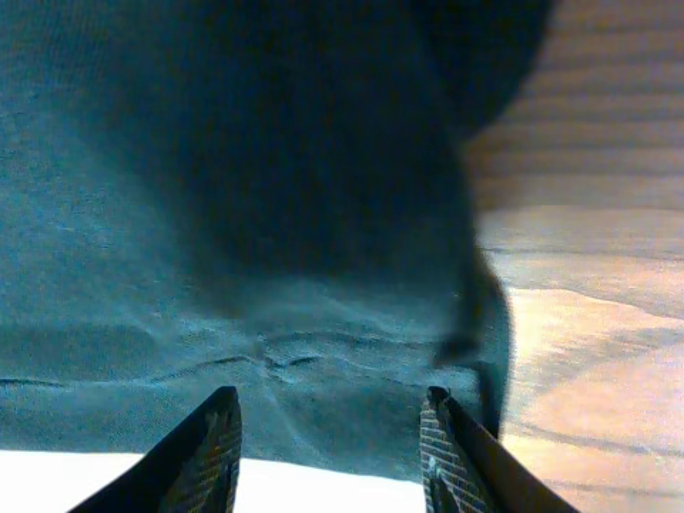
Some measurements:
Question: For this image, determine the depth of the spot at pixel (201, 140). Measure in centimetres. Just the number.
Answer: 9.1

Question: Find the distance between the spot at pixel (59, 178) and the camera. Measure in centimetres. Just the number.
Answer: 10.0

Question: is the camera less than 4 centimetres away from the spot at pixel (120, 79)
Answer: no

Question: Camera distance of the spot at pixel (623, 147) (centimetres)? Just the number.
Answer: 8.6

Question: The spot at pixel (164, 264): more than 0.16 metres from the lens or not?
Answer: no

